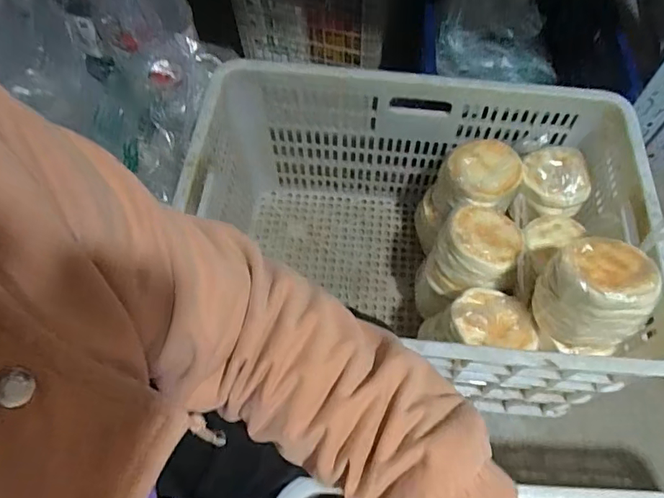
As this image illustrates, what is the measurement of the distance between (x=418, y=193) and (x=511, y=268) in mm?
311

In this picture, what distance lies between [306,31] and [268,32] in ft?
0.361

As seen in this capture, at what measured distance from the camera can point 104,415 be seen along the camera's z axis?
5.98 inches

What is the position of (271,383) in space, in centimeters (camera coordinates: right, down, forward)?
(-3.8, 8.7, 31.7)

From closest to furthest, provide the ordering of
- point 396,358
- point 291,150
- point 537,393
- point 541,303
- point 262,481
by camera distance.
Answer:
point 396,358, point 262,481, point 541,303, point 537,393, point 291,150

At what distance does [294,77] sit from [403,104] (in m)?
0.169

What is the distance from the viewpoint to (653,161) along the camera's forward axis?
0.941m

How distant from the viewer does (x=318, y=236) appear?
94.3cm

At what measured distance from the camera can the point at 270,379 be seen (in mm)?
316

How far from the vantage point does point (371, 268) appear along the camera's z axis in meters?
0.899

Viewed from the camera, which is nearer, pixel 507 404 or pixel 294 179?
pixel 507 404

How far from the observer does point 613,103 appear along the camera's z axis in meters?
0.654

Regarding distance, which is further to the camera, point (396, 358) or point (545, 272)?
point (545, 272)

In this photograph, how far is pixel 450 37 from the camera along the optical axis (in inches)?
33.77

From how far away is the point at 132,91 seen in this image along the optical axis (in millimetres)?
1033

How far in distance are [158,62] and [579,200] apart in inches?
28.89

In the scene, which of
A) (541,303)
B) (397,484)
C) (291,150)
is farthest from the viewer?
(291,150)

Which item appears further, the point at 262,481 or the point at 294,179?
the point at 294,179

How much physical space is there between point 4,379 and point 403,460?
207 millimetres

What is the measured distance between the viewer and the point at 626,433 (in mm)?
760

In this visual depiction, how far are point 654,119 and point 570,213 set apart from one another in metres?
0.321

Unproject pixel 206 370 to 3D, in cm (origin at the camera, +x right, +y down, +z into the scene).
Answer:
(-7.6, 7.5, 30.7)

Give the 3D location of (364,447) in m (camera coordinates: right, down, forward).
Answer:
(0.020, 0.120, 0.294)
